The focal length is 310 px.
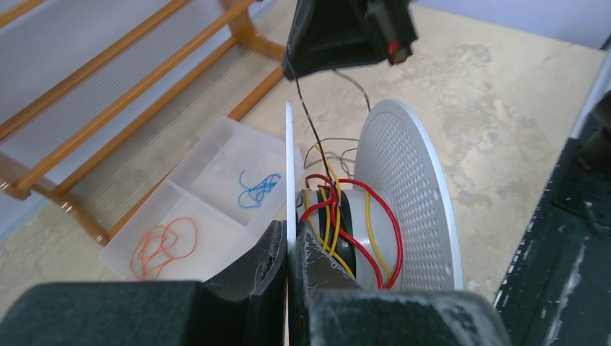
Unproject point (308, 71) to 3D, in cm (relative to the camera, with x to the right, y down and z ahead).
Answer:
(-0.2, -7.8, 23.1)

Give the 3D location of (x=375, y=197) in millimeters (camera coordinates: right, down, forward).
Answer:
(39, 13, 184)

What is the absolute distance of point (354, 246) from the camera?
17.3 cm

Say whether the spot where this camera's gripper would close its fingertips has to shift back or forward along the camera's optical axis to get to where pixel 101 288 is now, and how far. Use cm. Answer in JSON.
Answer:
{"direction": "back", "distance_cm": 11.5}

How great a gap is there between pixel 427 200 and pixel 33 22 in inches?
23.89

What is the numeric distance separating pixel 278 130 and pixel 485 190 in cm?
35.9

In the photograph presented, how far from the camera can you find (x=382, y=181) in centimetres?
19.7

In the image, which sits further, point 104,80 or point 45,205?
point 45,205

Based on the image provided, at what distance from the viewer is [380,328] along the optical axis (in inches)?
1.20

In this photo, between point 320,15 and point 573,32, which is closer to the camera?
point 320,15

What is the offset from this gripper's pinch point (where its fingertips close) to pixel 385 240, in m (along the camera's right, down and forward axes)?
(0.050, 0.011, 0.023)

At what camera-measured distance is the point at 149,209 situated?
1.600 ft

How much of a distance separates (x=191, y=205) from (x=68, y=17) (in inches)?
13.86

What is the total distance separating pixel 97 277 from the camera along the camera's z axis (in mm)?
483

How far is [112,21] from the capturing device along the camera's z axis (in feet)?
1.736

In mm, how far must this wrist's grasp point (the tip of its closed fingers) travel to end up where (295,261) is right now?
53

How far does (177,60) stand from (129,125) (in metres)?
0.217

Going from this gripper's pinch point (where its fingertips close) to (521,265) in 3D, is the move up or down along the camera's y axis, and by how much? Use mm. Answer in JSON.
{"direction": "down", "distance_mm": 92}

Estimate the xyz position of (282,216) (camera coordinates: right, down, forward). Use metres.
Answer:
(-0.044, 0.064, 0.491)

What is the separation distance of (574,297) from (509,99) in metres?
0.327

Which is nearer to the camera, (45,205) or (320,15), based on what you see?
(320,15)

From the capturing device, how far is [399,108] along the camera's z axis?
173 millimetres

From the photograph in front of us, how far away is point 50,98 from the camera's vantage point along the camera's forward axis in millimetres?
481

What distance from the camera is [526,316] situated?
369 millimetres

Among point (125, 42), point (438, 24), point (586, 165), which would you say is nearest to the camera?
point (586, 165)

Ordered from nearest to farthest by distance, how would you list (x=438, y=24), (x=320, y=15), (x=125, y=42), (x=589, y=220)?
1. (x=320, y=15)
2. (x=589, y=220)
3. (x=125, y=42)
4. (x=438, y=24)

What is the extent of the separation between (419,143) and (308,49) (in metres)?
0.113
